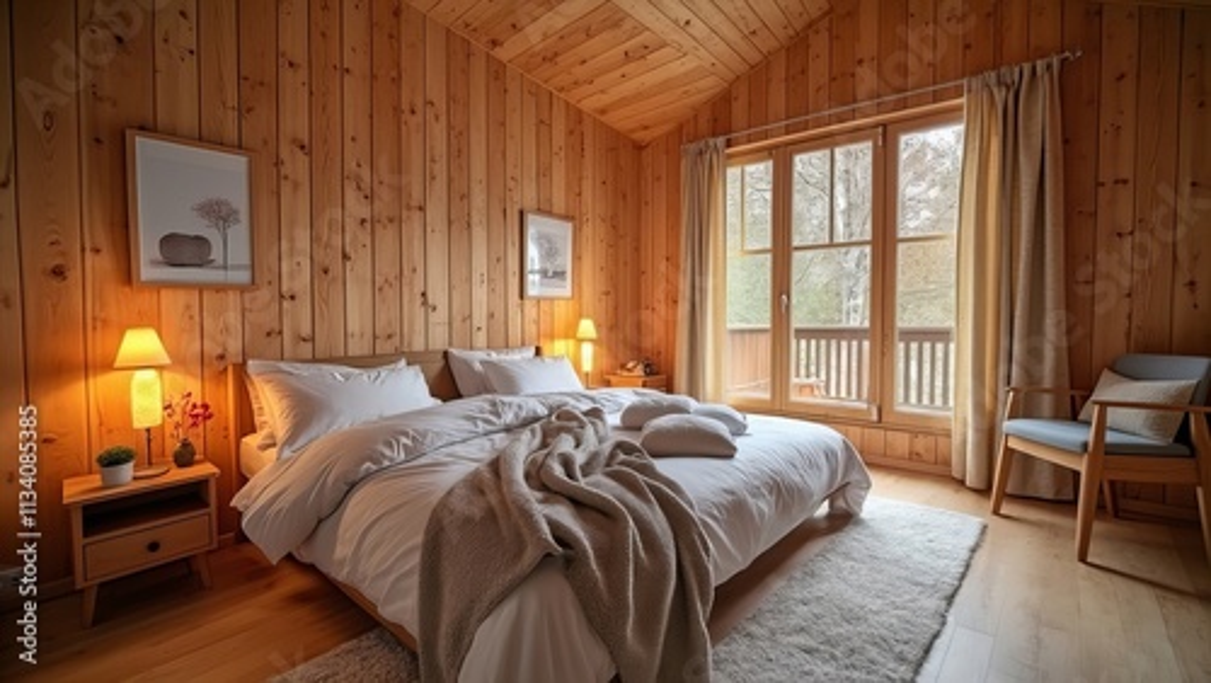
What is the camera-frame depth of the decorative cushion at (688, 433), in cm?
205.1
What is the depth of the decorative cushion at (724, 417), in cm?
241.2
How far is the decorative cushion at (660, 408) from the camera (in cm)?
241.6
